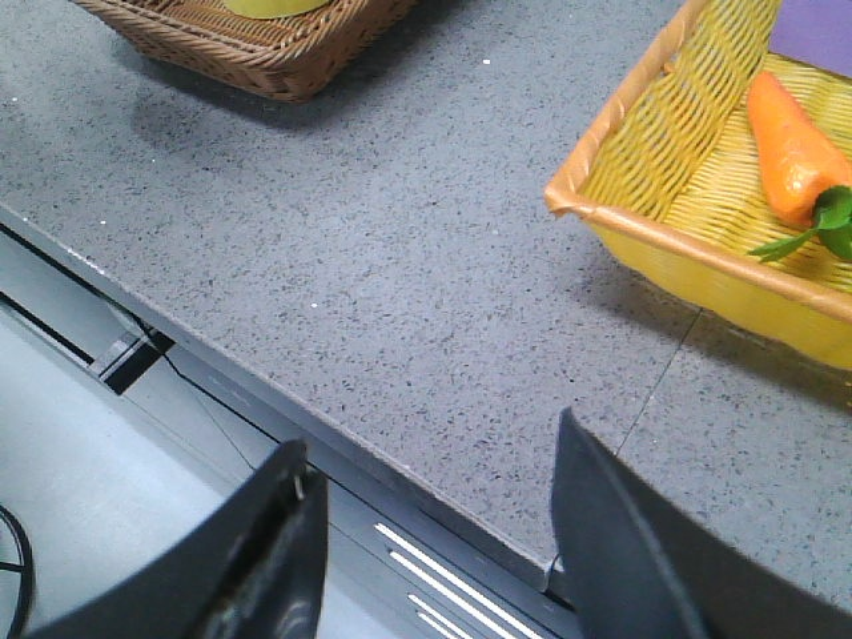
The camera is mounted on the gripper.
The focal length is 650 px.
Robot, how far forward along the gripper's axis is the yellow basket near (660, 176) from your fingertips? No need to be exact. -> 26 cm
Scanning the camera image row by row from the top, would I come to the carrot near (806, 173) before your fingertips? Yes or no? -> Yes
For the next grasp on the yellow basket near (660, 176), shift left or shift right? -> Right
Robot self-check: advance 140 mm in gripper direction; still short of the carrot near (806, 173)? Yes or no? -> Yes
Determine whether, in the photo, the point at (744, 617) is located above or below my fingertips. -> Below
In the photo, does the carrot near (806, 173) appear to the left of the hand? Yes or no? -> No
